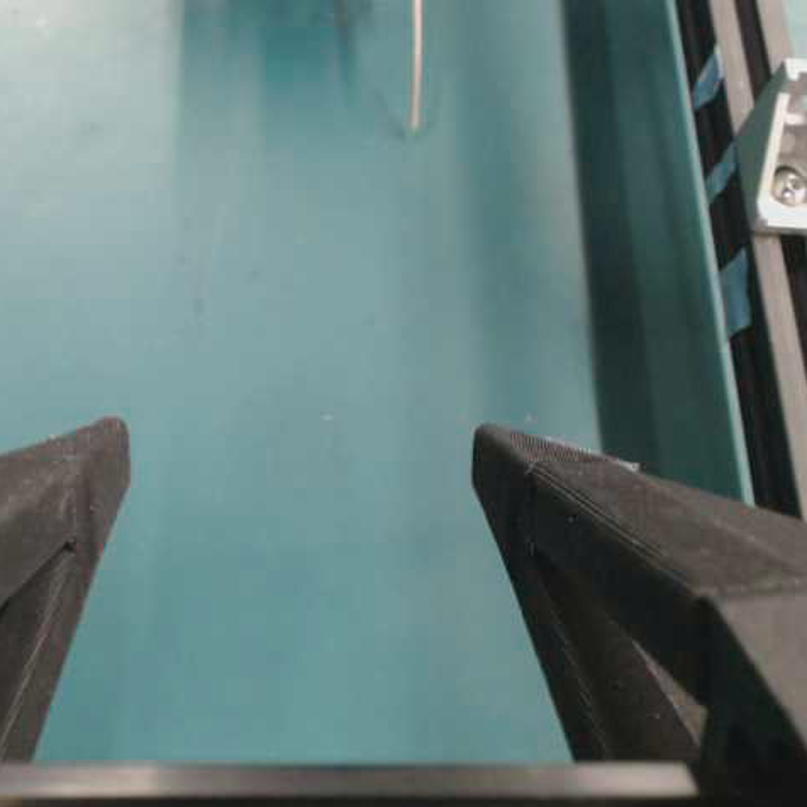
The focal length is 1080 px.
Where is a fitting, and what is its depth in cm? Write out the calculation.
Location: (790, 161)
Edge pixels: (786, 60), (786, 234)
Apparent size = 234 - 60 = 174 px
Physical size ≈ 3.8 cm
Distance = focal length * physical size / apparent size = 1080 * 3.8 / 174 = 23.6 cm
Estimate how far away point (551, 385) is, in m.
0.269
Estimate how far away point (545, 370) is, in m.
0.271
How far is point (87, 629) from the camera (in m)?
0.240
